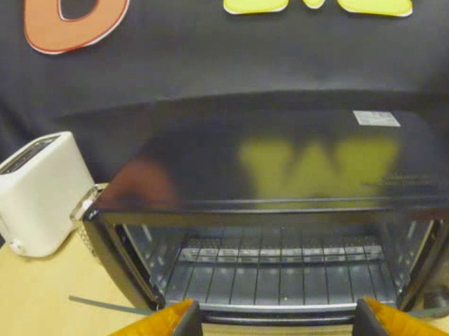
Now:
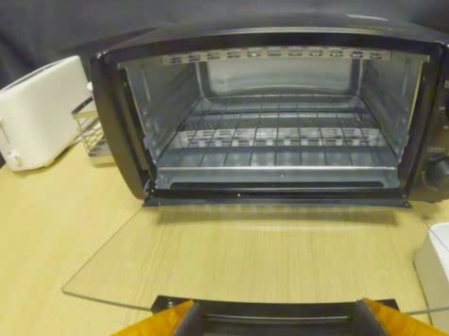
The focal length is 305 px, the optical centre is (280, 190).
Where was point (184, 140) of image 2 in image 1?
[189, 255]
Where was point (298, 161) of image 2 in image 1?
[300, 285]
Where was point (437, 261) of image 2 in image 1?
out of view
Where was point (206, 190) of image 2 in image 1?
[215, 318]
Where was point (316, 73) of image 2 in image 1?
hidden
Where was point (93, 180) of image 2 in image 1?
[100, 279]
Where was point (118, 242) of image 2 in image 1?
out of view
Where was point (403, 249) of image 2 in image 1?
out of view
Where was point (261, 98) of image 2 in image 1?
hidden
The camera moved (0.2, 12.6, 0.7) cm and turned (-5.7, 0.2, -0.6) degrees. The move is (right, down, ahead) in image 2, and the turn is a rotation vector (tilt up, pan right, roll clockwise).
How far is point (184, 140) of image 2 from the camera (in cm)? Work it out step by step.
Same point in image 1: (189, 255)
Lens distortion: too large to triangulate
Depth by eye ≈ 34.7 cm
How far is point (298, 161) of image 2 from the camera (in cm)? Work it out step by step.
Same point in image 1: (300, 285)
Lens distortion: too large to triangulate
Depth by eye ≈ 32.2 cm
